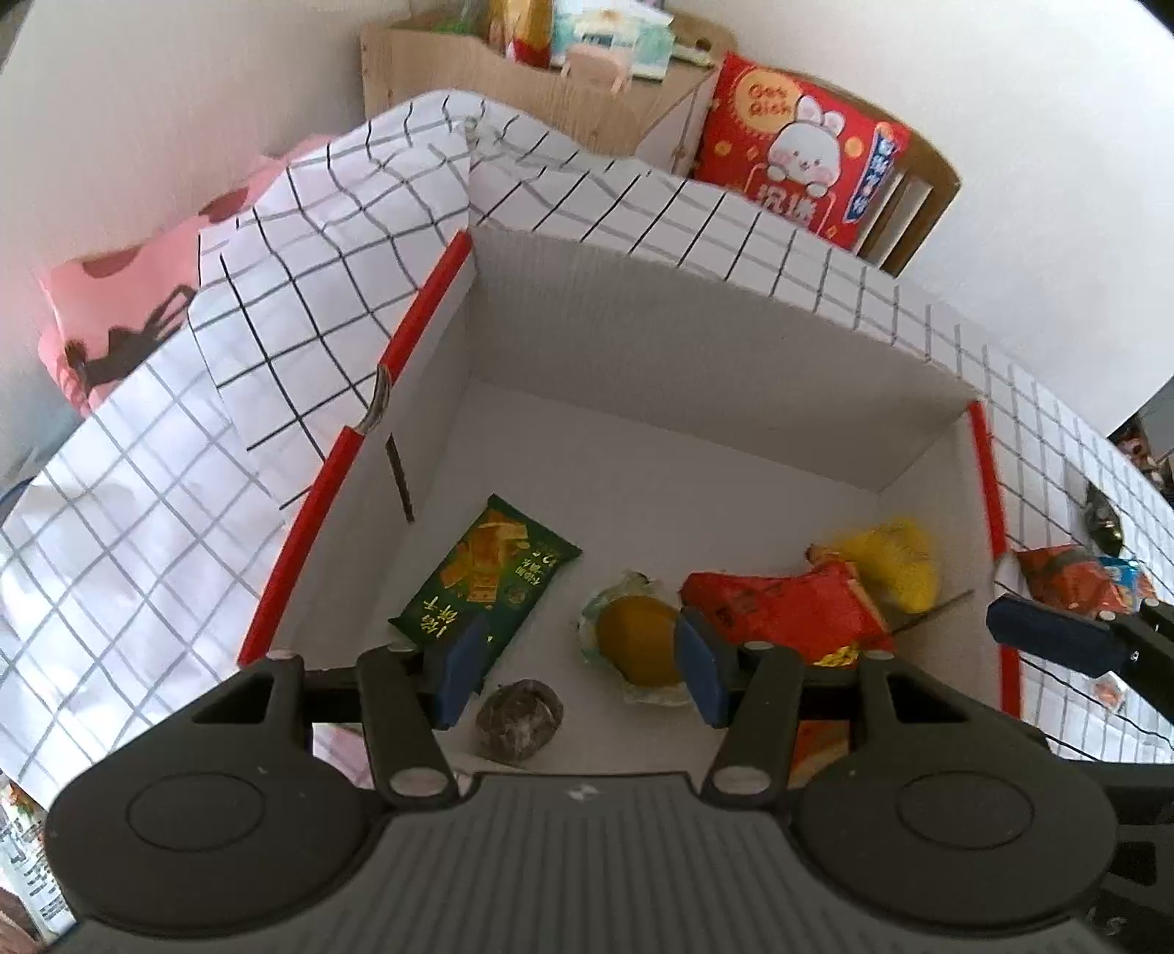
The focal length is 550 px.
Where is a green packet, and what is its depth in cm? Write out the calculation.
Position in the image: (499, 568)
Opposite edges: (447, 556), (525, 618)
Size in the image = sqrt((525 - 447)**2 + (618 - 556)**2) = 100 px
Actual size ~ 4.7 cm
Distance = focal length * actual size / size in the image = 550 * 4.7 / 100 = 25.9 cm
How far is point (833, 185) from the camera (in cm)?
76.5
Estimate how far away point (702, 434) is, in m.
0.31
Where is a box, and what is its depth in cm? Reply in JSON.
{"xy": [679, 422], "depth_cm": 30.9}
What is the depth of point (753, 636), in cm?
21.8
